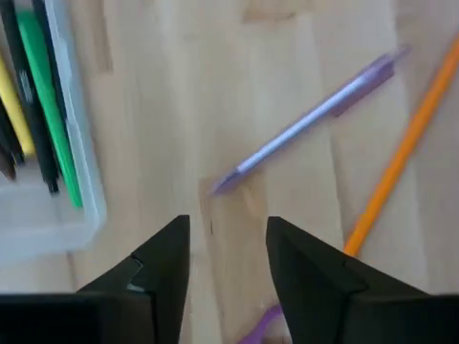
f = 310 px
Q: To spot the green pen seen at (32, 38) near the end of an edge-to-edge sweep of the photo, should the sweep begin at the right or left edge?
A: right
Q: After rotating the image 180 degrees, does the purple pen seen at (375, 75) appear to the left of the green pen seen at (32, 38)?
A: yes
Q: From the camera's view, is it false that the purple pen seen at (375, 75) is to the right of the gripper?
A: no
